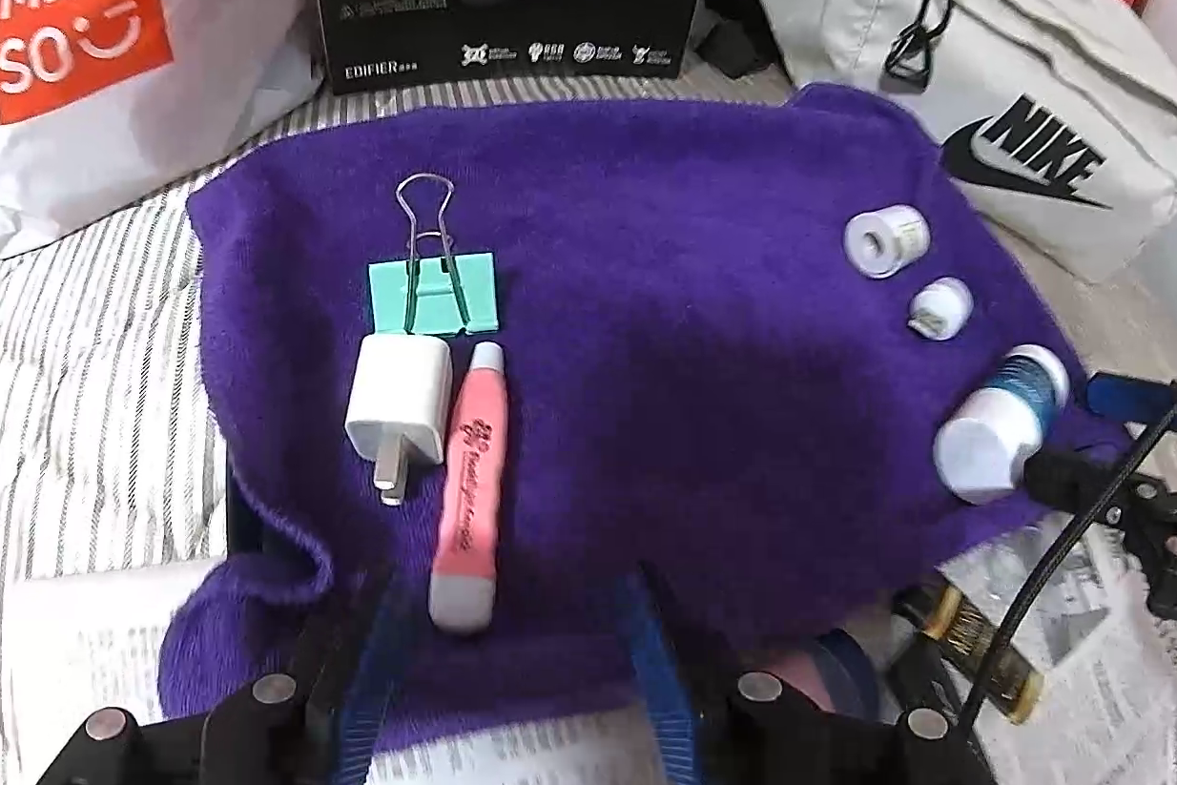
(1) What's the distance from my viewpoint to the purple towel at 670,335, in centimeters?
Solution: About 20.1 centimeters from the camera.
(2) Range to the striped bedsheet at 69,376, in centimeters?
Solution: Depth: 19.1 centimeters.
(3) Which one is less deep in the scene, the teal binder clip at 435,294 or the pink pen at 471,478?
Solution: The pink pen, by the look of it.
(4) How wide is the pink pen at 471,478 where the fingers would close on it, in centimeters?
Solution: I'd estimate 1.6 centimeters.
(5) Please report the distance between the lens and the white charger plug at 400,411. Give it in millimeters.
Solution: Its depth is about 153 millimeters.
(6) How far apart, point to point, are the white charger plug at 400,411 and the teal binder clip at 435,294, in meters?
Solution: My estimate is 0.054 meters.
